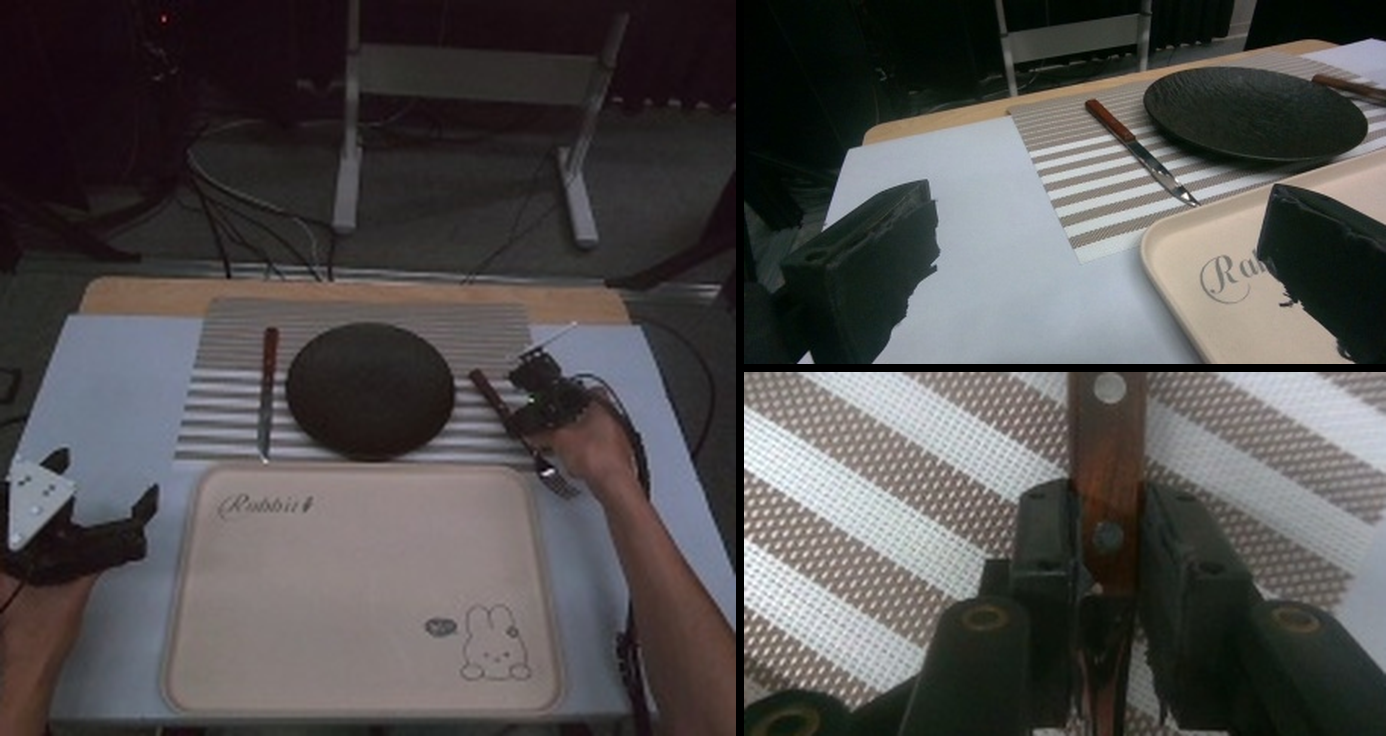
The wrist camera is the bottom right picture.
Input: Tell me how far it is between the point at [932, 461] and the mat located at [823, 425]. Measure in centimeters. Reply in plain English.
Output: Going straight from the point at [932, 461] to the mat located at [823, 425] covers 2.4 cm.
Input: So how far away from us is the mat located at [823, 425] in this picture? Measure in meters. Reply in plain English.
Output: The estimated depth of the mat located at [823, 425] from the camera is 0.114 m.
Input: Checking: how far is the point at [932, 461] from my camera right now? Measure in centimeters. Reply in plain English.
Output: The camera is separated from the point at [932, 461] by 11.5 cm.
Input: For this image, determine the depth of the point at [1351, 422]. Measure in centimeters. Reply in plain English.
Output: The z-distance from the camera to the point at [1351, 422] is 11.9 cm.
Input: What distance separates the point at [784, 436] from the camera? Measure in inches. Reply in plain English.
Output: The distance from the camera to the point at [784, 436] is 4.5 in.
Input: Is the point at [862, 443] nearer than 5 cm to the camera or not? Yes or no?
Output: No
